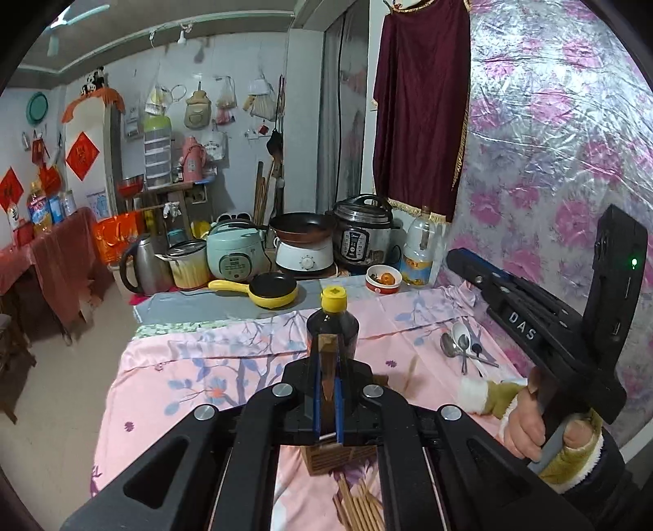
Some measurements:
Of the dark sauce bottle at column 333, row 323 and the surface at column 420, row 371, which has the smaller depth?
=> It's the dark sauce bottle at column 333, row 323.
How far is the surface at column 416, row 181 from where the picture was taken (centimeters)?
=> About 86.1 cm.
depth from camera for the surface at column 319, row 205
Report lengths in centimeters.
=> The depth is 232.1 cm.
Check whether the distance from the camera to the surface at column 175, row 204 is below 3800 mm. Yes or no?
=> Yes.
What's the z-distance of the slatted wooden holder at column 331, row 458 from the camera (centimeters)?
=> 29.8 cm, roughly.
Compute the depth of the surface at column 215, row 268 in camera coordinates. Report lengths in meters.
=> Roughly 0.822 m.
